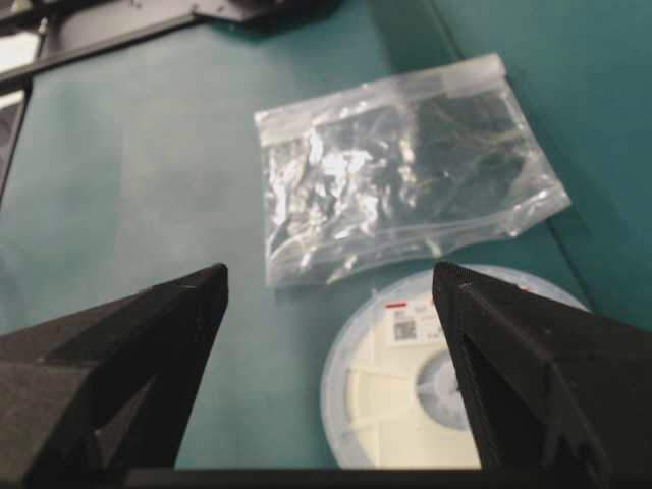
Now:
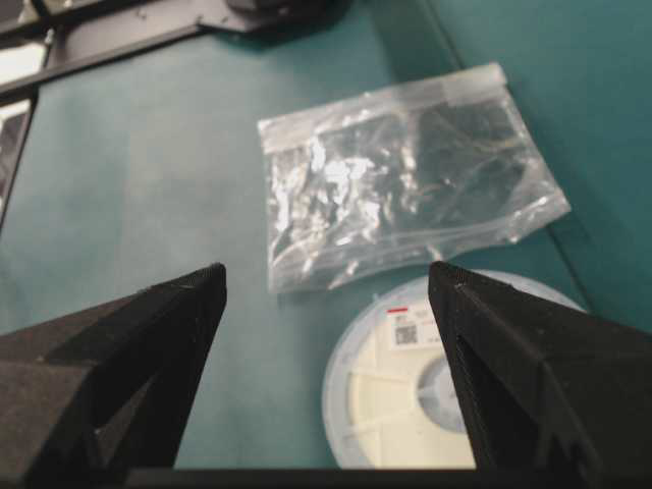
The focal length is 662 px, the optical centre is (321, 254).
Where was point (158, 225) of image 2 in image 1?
[154, 219]
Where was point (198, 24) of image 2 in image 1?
[193, 14]
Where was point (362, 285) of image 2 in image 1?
[360, 280]
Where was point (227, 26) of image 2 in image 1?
[223, 16]
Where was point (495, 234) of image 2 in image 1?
[495, 228]
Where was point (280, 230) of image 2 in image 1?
[278, 224]
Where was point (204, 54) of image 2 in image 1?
[200, 44]
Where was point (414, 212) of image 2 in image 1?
[412, 205]
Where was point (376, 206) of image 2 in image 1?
[374, 199]
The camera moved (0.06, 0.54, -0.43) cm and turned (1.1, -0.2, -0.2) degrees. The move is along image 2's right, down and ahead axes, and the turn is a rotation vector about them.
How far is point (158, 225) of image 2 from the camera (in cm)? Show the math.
Same point in image 1: (154, 219)
Lens distortion: small
Without the rotation = (154, 219) rotated by (-1.1, 0.2, 0.2) degrees = (157, 231)
Parallax in y = 231 - 225 = 6 px, too small to triangulate
Depth by eye ≈ 57.8 cm
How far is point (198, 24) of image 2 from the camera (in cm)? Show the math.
Same point in image 1: (193, 14)
Lens distortion: small
Without the rotation = (193, 14) rotated by (-1.1, 0.2, 0.2) degrees = (197, 28)
Parallax in y = 28 - 24 = 4 px, too small to triangulate
Depth by eye ≈ 77.5 cm
